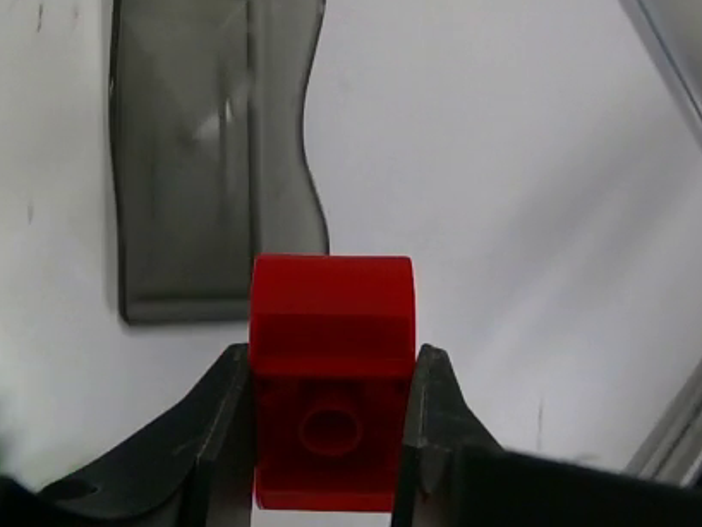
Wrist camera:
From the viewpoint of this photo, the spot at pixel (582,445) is 0.413 m away.
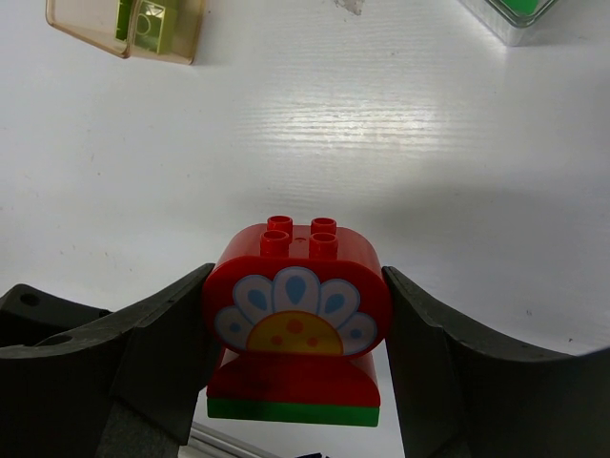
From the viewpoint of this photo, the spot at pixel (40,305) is 0.167 m away.
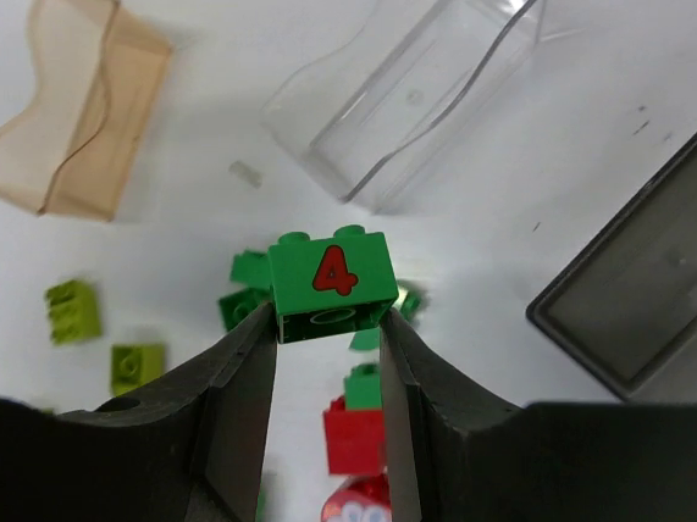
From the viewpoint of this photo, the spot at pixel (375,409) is 0.280 m away.
